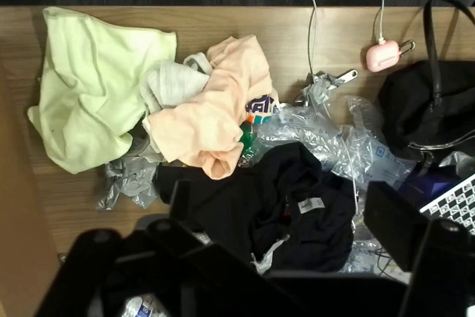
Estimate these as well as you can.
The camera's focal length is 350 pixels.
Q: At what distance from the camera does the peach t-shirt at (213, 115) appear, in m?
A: 0.578 m
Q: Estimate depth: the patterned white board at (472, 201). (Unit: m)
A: 0.761 m
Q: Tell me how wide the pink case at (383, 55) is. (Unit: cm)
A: 7.0 cm
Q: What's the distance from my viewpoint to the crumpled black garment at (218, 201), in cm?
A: 64.0 cm
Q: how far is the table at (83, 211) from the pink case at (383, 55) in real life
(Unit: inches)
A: 26.6 in
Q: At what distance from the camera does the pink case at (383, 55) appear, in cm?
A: 70.7 cm
